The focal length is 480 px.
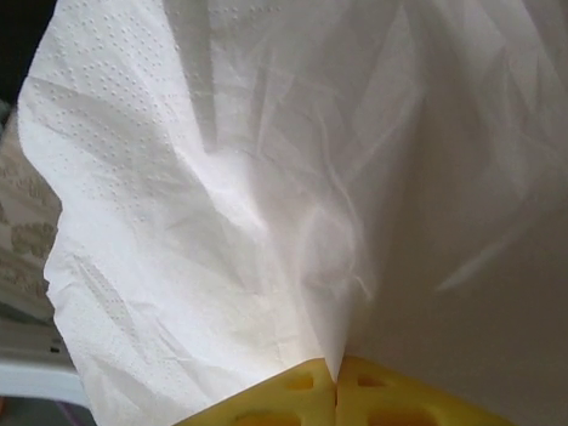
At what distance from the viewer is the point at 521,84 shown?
0.10 metres

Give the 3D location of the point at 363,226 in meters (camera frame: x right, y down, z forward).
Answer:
(0.014, 0.002, 0.085)

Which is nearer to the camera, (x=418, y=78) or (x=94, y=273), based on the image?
(x=418, y=78)

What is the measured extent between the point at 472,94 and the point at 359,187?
3.4cm

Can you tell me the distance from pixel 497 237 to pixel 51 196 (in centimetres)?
72.9

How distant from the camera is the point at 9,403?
81.8cm

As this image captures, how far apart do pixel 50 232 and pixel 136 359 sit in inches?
27.26

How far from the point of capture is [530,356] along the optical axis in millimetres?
106

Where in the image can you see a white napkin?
(338,141)

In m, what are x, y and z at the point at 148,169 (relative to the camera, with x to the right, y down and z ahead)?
(-0.028, -0.009, 0.100)

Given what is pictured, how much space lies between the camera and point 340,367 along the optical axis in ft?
0.28

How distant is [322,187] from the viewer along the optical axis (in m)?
0.09

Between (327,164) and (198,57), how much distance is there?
1.21 inches

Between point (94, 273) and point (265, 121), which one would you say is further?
point (94, 273)

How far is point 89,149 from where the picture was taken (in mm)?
102

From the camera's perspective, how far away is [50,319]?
84.2cm

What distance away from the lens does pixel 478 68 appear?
94 millimetres

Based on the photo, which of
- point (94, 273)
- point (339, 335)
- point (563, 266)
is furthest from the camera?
point (94, 273)
